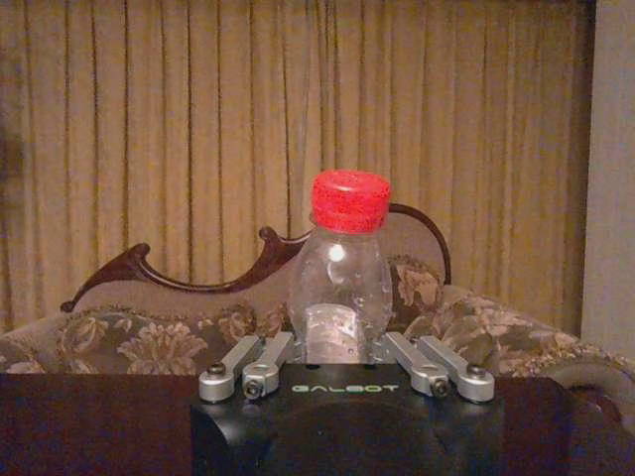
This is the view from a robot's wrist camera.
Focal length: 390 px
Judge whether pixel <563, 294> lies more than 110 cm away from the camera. yep
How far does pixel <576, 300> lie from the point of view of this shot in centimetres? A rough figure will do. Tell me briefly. Approximately 228 cm.
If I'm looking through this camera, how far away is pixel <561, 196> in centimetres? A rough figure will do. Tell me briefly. Roughly 225 cm from the viewpoint.
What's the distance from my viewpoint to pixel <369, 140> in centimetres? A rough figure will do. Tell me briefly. 221 cm.
